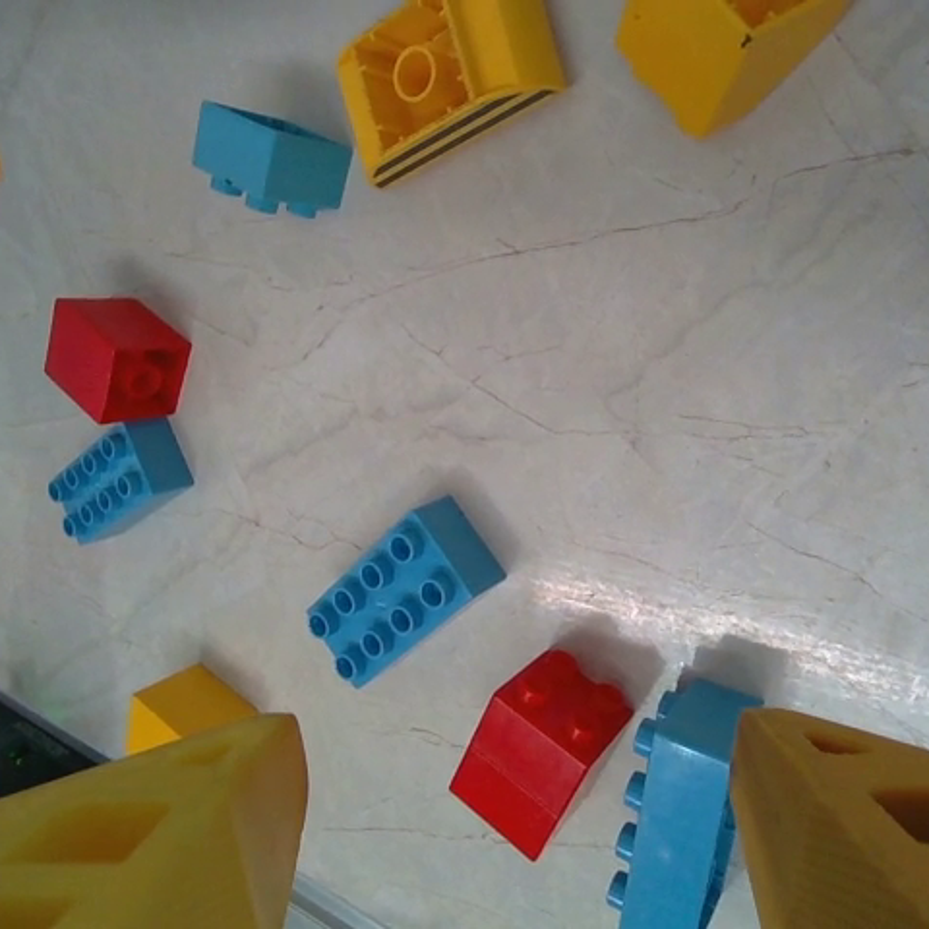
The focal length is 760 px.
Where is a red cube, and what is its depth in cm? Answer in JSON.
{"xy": [115, 357], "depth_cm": 26.5}
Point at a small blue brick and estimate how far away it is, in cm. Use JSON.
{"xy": [269, 159], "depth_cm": 20.9}
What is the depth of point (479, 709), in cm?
24.8
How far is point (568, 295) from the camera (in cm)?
20.4
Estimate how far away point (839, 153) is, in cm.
16.4
